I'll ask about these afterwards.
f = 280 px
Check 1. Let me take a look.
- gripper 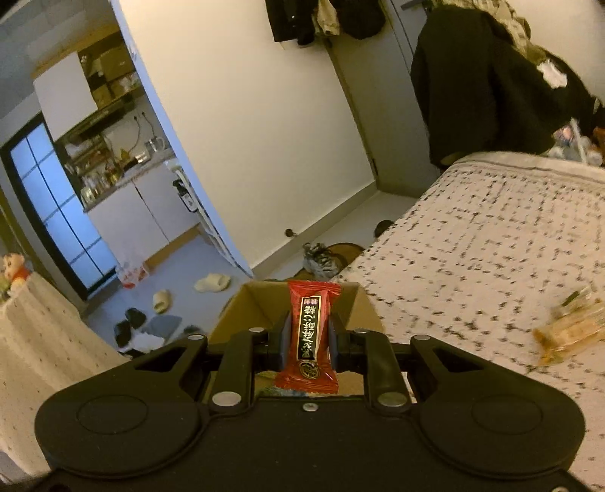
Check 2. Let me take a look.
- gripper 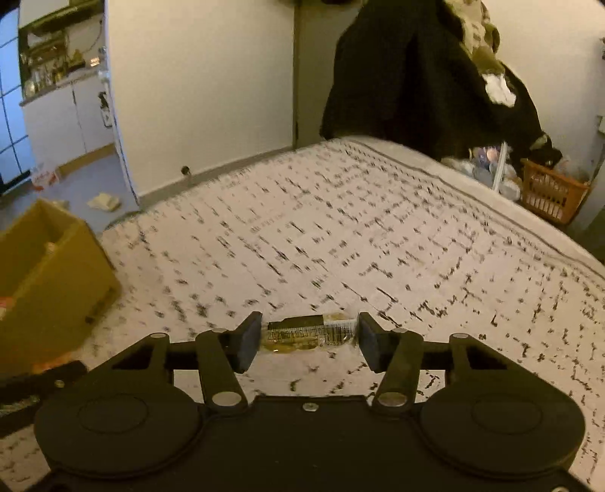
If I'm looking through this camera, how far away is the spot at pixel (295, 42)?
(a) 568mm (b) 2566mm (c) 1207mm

(c) 1207mm

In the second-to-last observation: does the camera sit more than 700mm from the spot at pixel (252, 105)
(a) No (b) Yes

(b) Yes

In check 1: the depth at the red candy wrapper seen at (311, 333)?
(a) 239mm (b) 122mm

(b) 122mm

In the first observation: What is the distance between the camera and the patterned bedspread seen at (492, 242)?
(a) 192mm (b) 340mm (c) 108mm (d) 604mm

(b) 340mm

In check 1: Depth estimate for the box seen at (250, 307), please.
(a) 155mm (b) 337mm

(b) 337mm

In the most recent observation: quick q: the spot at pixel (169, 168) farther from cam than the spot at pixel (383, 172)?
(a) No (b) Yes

(b) Yes

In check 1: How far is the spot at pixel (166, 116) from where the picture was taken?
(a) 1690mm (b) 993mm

(b) 993mm

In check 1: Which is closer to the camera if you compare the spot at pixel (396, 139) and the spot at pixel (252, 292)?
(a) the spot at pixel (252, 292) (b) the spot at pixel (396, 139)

(a) the spot at pixel (252, 292)

